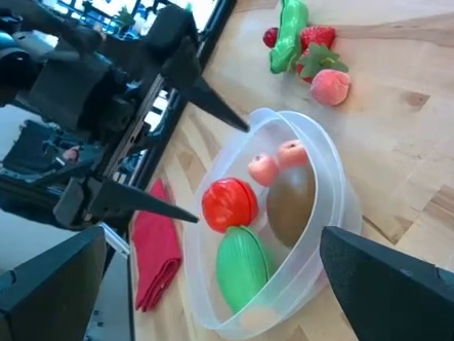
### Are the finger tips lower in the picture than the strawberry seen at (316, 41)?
Yes.

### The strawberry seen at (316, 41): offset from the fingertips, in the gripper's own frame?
The gripper should go 10.7 cm to the right, 7.0 cm up and 24.8 cm forward.

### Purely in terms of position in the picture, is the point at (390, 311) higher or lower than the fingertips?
In the picture, the point at (390, 311) appears lower than the fingertips.

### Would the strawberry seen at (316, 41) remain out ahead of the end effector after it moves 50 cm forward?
No

